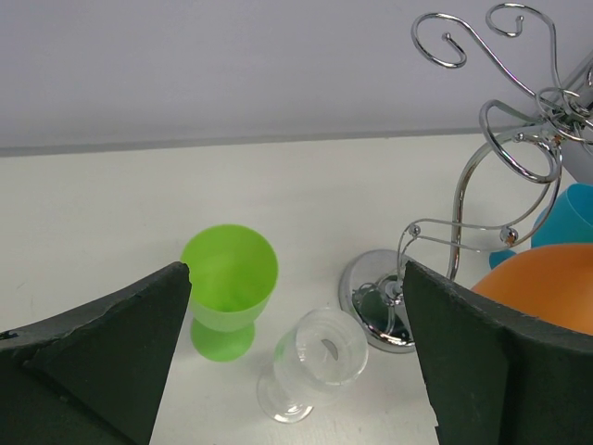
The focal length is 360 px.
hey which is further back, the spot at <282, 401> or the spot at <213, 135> The spot at <213, 135>
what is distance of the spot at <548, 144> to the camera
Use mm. 261 millimetres
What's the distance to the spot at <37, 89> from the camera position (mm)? 479 millimetres
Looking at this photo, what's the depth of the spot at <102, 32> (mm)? 446 millimetres
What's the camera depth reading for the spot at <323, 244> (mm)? 535 millimetres
